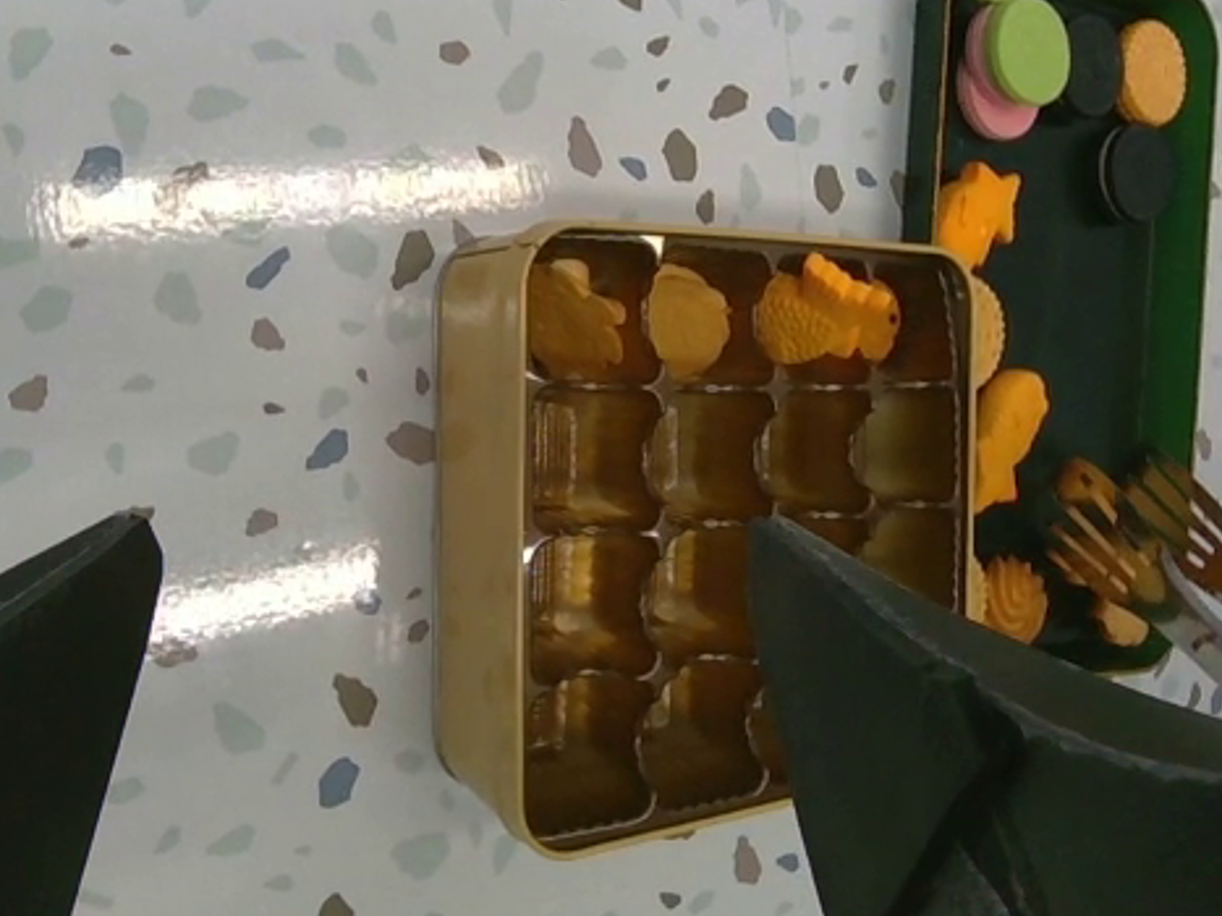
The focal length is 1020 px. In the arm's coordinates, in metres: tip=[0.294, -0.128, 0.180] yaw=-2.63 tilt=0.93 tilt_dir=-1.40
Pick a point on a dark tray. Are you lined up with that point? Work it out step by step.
Dark tray: pixel (1100, 294)
Going straight down, the gripper lands at: (230, 456)
Gap right in the image ~ 0.397 m
Gap up in the image ~ 0.065 m
Image right, in the arm's axes = (cos(yaw), sin(yaw)) = (cos(-2.63), sin(-2.63)) = (-0.872, -0.490)
Image up, in the arm's axes = (-sin(yaw), cos(yaw)) = (0.490, -0.872)
Move = gap right * image right + gap up * image up = 0.397 * (-0.872, -0.490) + 0.065 * (0.490, -0.872) = (-0.314, -0.251) m
Goal = tip + move = (0.294, -0.128) + (-0.314, -0.251) = (-0.020, -0.379) m
Length of the move = sqrt((-0.314)**2 + (-0.251)**2) = 0.402 m
Lined up (within 0.02 m)? 0.402 >= 0.02, so no
